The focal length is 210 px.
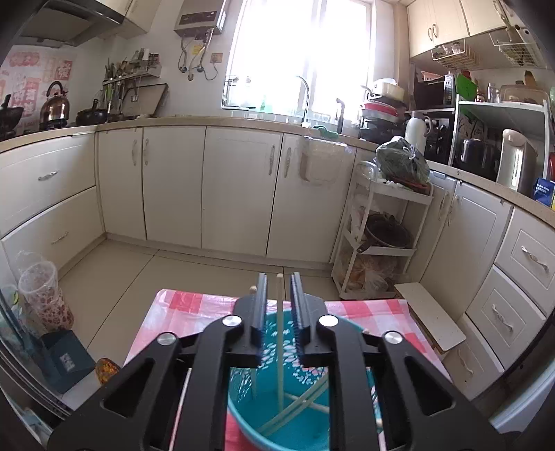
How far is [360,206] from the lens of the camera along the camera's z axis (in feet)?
3.04

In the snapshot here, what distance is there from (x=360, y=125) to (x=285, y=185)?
2.850 ft

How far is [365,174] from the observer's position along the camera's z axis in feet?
2.82

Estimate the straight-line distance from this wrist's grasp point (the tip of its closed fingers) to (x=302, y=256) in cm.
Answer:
110.0

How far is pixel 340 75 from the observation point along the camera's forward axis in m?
1.32

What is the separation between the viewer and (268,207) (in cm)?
108.4

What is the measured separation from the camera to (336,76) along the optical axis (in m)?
1.32

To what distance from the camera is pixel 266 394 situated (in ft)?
0.69

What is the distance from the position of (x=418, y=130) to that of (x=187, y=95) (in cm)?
158.4

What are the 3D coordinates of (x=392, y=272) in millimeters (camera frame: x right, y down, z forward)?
(623, 255, 1000)

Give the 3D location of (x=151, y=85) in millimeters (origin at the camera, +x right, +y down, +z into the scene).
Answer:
(-986, -1105, 1196)

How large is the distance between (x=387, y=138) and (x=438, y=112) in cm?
42.7

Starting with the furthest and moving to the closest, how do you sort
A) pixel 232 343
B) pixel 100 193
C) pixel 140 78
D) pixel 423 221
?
pixel 140 78 → pixel 100 193 → pixel 423 221 → pixel 232 343

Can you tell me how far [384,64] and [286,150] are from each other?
1.28 metres

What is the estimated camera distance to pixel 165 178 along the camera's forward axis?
3.300ft

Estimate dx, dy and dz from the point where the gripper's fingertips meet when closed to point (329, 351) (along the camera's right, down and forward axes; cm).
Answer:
(1.8, 0.7, -7.0)

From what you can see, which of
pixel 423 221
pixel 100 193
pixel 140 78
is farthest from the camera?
pixel 140 78

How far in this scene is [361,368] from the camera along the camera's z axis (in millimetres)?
47

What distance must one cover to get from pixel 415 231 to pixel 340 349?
1.13m

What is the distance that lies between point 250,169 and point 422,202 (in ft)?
2.74

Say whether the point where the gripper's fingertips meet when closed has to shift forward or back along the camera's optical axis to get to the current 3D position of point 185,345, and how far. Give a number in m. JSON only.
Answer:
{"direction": "back", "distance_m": 0.068}

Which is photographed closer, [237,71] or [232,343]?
[232,343]

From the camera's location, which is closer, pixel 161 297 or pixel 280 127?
pixel 161 297

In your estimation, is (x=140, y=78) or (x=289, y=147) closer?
(x=289, y=147)

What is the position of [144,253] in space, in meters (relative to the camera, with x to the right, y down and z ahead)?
(-0.814, 0.175, 1.136)

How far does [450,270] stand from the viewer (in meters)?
0.67

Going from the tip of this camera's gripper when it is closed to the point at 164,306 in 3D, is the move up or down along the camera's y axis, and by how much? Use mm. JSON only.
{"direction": "down", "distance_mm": 110}
